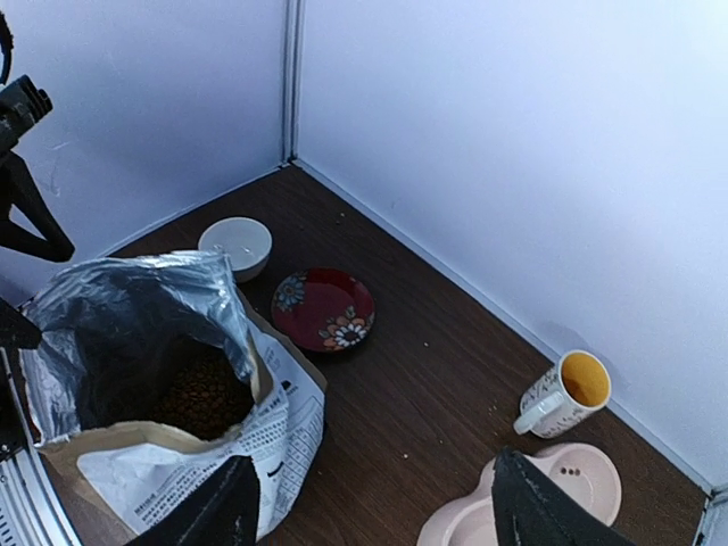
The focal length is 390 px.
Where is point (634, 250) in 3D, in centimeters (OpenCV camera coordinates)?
(36.0, -2.6, 44.1)

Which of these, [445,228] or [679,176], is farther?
[445,228]

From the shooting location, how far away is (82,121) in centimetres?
47.4

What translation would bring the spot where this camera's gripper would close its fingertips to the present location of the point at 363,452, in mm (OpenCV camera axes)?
(-10, 180, 368)

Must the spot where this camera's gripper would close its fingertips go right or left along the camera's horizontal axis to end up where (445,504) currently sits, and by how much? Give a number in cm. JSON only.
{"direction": "right", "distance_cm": 9.4}

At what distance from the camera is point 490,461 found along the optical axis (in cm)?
46.7

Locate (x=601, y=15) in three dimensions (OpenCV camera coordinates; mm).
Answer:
(271, -299, 327)

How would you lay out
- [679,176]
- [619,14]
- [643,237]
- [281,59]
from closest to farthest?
[619,14], [679,176], [643,237], [281,59]

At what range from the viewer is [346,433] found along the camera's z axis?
1.552ft

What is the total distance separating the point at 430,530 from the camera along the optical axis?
38.1cm

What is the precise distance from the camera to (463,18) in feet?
1.479

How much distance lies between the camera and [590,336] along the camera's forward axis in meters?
0.548

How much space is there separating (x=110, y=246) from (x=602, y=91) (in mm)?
861

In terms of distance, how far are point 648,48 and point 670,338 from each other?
39.8 cm

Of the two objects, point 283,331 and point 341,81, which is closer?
point 283,331

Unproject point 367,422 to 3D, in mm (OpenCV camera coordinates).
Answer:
(-3, 203, 489)

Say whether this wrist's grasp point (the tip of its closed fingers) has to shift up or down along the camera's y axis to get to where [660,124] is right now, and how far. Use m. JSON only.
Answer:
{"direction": "up", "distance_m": 0.226}

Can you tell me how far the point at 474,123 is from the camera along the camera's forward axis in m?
0.531

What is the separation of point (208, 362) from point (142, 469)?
0.190 m

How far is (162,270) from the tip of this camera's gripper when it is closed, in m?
0.218

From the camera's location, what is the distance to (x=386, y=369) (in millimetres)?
546

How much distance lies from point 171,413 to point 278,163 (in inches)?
26.19

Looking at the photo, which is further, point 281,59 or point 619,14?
point 281,59

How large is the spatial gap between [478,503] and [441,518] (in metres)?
0.047

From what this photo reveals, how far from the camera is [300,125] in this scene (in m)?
0.811

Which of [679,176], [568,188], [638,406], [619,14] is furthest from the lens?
[638,406]

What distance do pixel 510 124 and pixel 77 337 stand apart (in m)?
0.555
